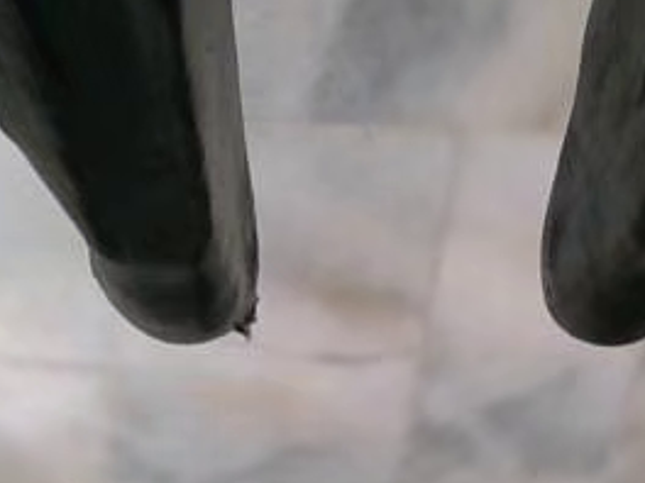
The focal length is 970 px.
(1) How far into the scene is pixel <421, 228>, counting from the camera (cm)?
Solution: 83.5
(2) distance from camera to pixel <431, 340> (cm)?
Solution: 87.1
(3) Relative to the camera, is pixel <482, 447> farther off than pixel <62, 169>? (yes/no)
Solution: Yes
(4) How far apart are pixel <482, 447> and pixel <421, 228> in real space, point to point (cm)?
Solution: 24.7
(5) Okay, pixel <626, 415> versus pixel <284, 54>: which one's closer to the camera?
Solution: pixel <284, 54>
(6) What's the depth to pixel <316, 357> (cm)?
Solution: 82.8
